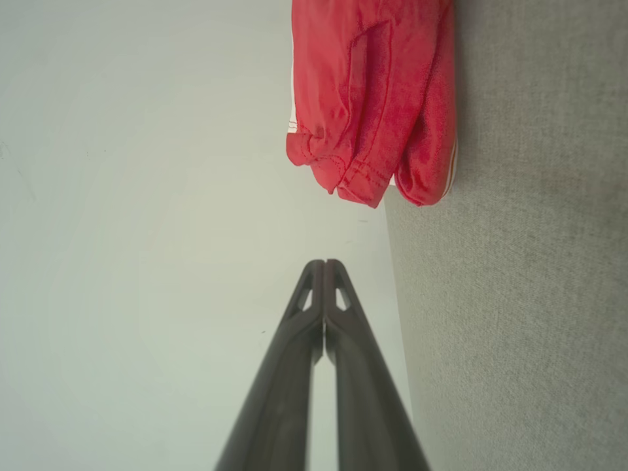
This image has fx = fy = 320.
what depth is the spot at pixel (188, 74) at
In mm, please. Roughly is fine. Tell me briefly.
=> That's 431 mm.
how far away is the spot at pixel (263, 217) from the camera in this shot
In mm, please. Roughly is fine. Tell me briefly.
=> The camera is 507 mm from the spot at pixel (263, 217).
How far from the camera would you say the spot at pixel (254, 160) is? In mm, please. Roughly is fine. Tell me briefly.
=> It's roughly 469 mm from the lens.
If I drew a straight line from the spot at pixel (263, 217) to the spot at pixel (253, 74), how long would it be? In mm, please. Roughly is fine. Tell me briefly.
=> Approximately 201 mm.
